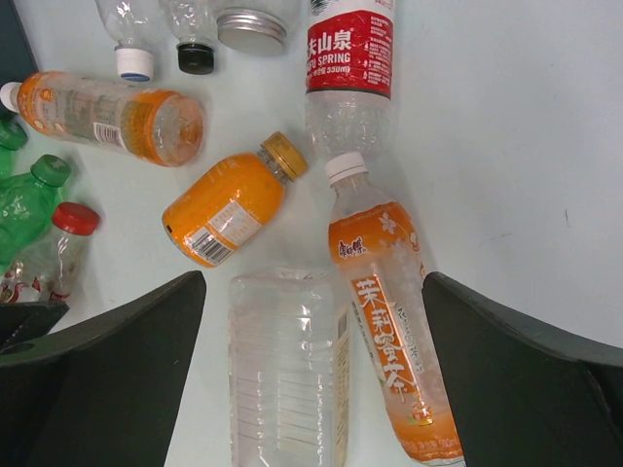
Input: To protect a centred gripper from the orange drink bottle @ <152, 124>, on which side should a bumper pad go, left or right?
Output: left
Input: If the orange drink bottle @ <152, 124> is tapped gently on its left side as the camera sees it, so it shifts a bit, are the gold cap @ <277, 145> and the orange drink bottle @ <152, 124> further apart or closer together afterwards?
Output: closer together
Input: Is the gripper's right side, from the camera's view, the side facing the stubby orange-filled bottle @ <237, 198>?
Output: no
